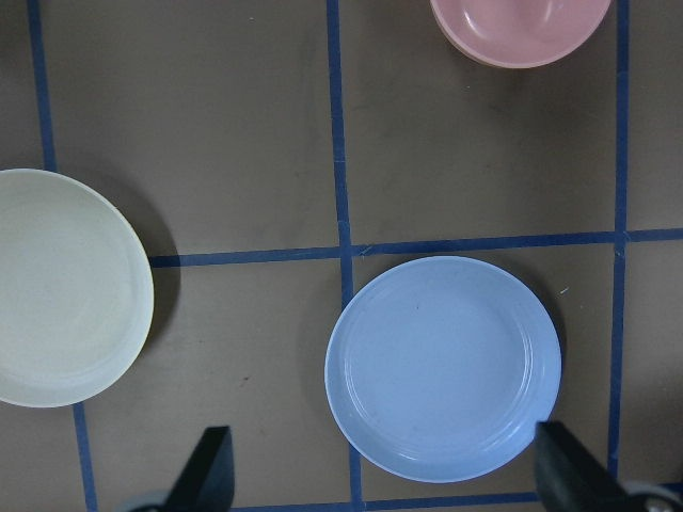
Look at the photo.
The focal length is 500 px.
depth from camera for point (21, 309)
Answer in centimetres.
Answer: About 42.9 centimetres.
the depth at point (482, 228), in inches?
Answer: About 16.9 inches.
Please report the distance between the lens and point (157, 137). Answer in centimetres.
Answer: About 41.8 centimetres.
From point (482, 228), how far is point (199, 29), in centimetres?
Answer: About 29.0 centimetres.
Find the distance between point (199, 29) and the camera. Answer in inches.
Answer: About 16.0 inches.
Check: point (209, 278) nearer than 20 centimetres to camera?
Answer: No.
